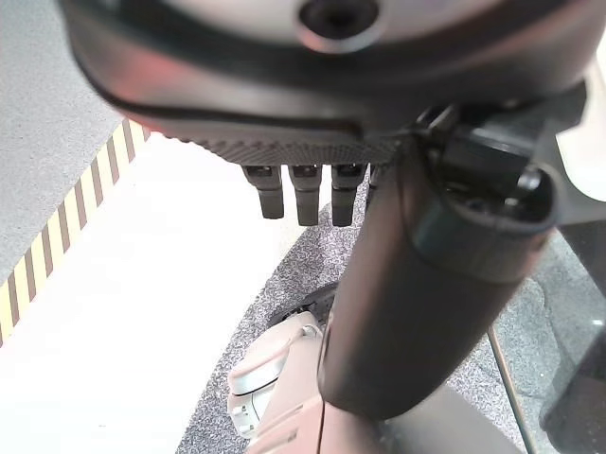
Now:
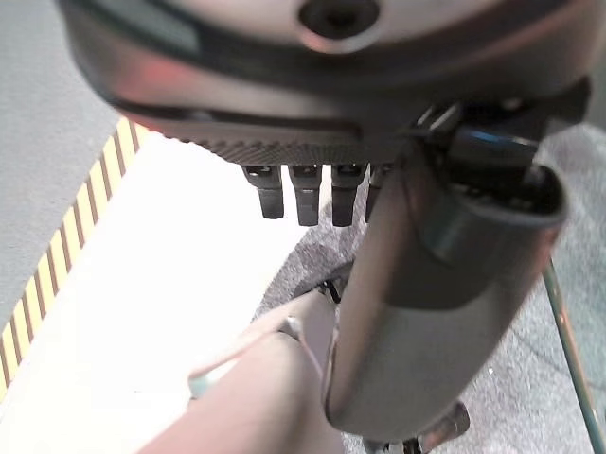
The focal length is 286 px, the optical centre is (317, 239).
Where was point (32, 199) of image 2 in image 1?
out of view
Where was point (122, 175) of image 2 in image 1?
[95, 202]
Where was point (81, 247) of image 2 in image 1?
[44, 274]
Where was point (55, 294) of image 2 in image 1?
[11, 324]
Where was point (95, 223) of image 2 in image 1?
[61, 250]
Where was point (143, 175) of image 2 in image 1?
[118, 203]
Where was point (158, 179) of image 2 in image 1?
[134, 207]
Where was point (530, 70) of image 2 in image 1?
on the gripper
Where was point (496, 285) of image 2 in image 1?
on the gripper
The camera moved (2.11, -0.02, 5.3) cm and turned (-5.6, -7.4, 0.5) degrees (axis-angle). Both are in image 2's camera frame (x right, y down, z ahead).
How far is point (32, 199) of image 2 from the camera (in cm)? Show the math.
In image 1: out of view, so can't triangulate
Depth by eye ≈ 65.4 cm
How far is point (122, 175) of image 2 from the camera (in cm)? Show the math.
In image 1: (95, 202)
Lens distortion: small
With the camera's turn undone = (95, 202) rotated by (5.6, 7.4, -0.5) degrees = (146, 179)
Parallax in x = 146 - 122 = 24 px
Pixels from centre = 146 - 317 = -171 px
Depth = (focal length · move right - pixels from centre · move ahead) / parallax = (286 · 2.11 - (-171) · 5.3) / 24 = (603.46 - (-906.3)) / 24 = 1509.76 / 24 = 62.9 cm
